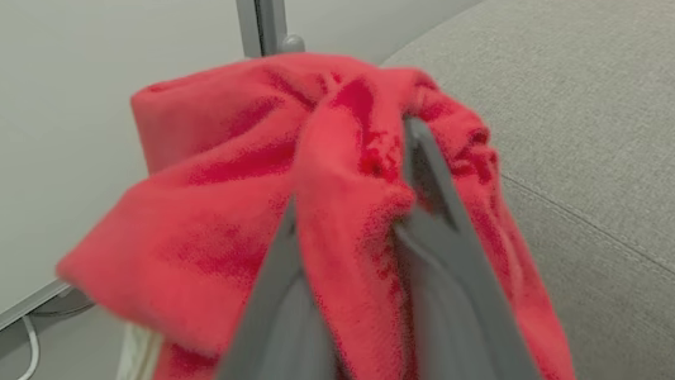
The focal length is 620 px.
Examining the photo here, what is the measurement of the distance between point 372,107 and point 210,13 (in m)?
0.674

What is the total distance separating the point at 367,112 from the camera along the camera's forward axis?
0.095 meters

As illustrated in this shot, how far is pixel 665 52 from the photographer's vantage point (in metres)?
0.501

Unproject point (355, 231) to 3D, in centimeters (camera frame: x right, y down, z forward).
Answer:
(0.2, 0.5, 7.6)

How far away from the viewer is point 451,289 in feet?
0.231

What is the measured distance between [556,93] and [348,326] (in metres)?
0.457

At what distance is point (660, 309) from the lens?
1.249 ft

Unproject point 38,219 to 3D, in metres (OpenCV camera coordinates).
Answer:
(-0.319, 0.030, 0.702)

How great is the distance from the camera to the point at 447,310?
6.9 centimetres

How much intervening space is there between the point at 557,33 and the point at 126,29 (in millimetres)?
444

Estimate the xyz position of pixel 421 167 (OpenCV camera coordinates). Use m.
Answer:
(0.012, -0.003, 0.087)

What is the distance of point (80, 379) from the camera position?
75.5 cm

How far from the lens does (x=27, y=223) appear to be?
2.281ft

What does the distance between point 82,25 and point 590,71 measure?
490 millimetres

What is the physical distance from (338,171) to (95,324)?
797 millimetres

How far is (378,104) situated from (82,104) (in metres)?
0.643

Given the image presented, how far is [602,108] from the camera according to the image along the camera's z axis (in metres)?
0.461

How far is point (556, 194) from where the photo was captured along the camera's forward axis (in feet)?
1.413
